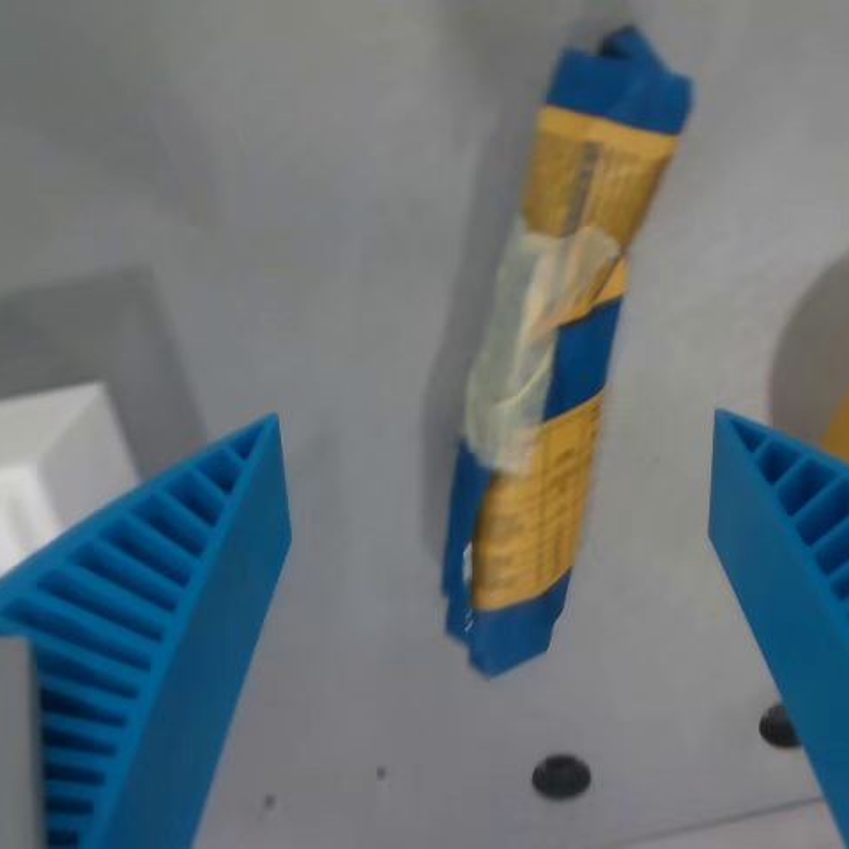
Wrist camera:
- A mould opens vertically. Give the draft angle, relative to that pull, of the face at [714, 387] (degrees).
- About 90 deg
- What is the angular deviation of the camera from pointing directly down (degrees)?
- About 24 deg
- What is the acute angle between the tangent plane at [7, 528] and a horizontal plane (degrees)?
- About 13 deg
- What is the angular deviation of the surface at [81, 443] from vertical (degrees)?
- About 2 deg
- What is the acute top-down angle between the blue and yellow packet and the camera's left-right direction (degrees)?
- About 83 deg
